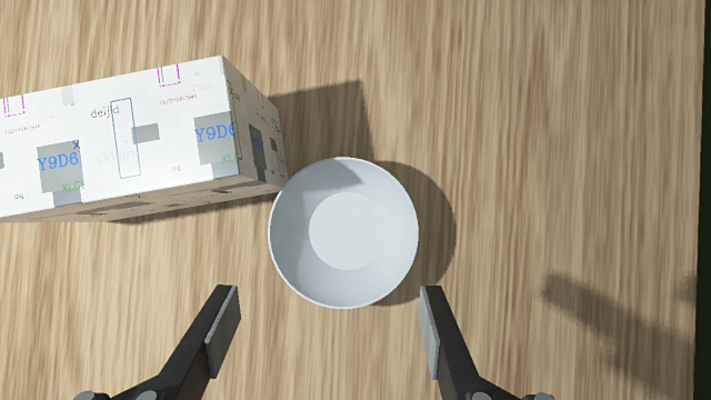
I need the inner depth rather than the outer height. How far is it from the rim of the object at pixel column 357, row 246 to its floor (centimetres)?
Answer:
4.3
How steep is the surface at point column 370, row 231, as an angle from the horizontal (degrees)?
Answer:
0
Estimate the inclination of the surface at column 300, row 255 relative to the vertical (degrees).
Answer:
33
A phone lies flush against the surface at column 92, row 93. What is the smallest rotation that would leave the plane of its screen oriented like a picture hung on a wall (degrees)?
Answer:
90
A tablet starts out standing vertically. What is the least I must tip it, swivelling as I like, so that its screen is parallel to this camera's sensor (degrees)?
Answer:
85
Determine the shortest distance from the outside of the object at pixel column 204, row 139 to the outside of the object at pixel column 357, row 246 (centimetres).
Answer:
0.5
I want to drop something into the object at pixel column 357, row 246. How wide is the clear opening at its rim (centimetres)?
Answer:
11.6
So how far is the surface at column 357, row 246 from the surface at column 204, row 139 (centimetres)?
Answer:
16.5
